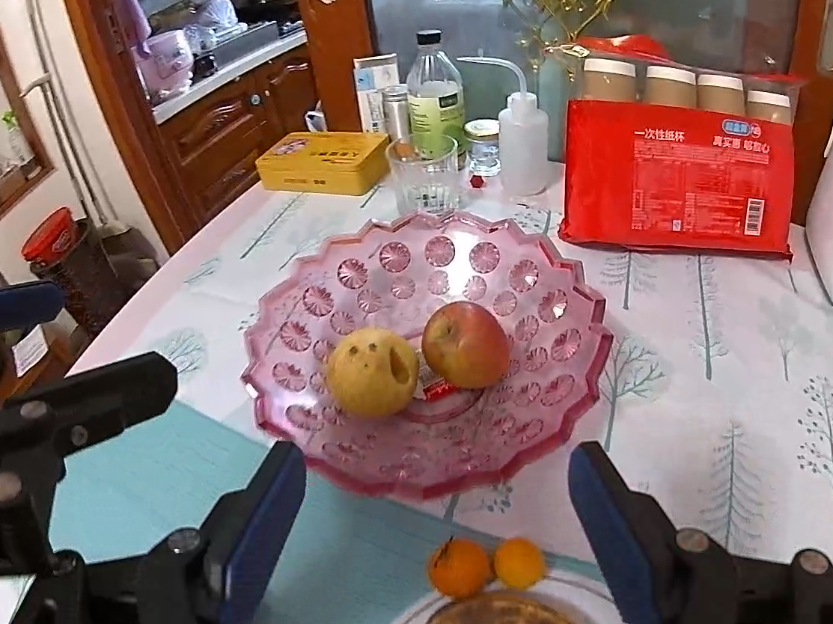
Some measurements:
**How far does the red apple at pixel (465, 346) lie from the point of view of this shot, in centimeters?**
~33.6 cm.

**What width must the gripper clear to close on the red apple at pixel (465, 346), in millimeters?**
~73 mm.

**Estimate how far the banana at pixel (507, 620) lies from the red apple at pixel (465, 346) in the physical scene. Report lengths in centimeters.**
~19.3 cm.

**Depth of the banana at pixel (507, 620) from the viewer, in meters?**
~0.226 m.

